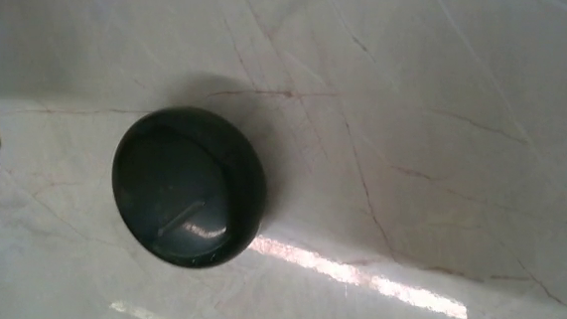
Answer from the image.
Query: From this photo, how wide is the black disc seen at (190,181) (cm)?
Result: 4.7 centimetres.
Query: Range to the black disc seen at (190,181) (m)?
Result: 0.108 metres.
